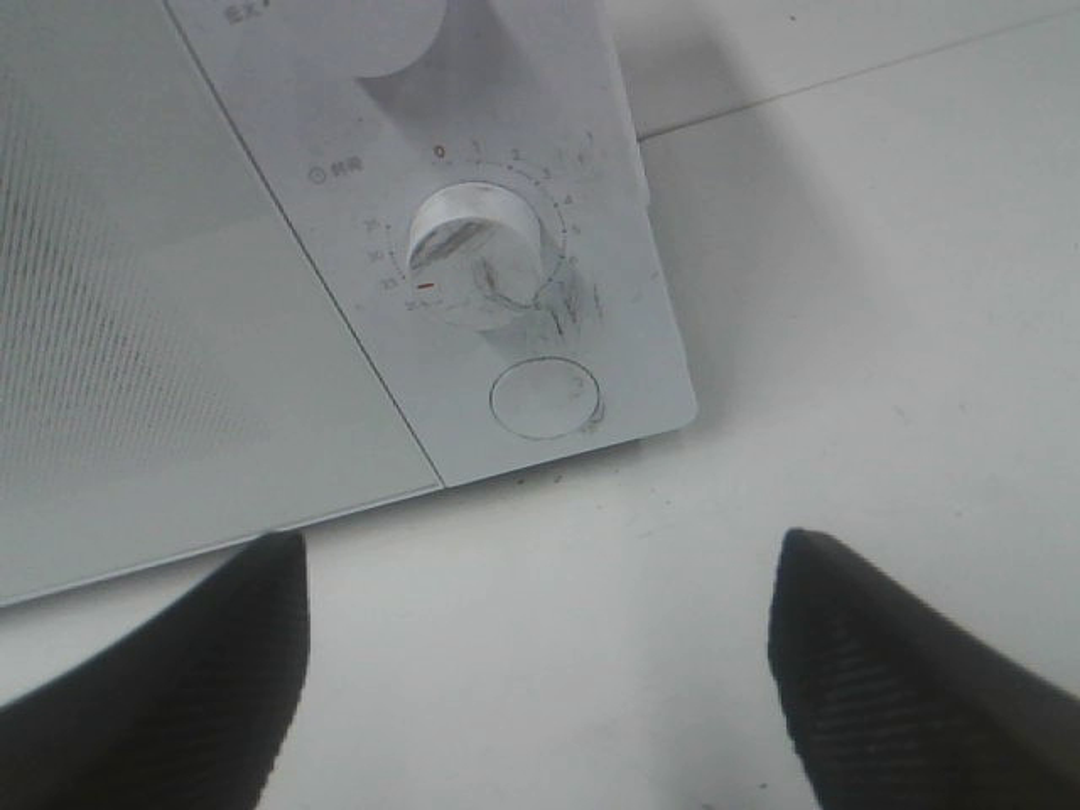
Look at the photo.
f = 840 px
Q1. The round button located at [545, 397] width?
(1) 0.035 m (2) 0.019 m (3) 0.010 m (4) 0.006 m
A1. 1

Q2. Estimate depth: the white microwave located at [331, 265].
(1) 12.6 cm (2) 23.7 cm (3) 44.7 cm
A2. 2

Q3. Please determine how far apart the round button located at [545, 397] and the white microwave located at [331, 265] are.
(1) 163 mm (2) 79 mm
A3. 2

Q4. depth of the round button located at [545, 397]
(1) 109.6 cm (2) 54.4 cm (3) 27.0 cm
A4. 3

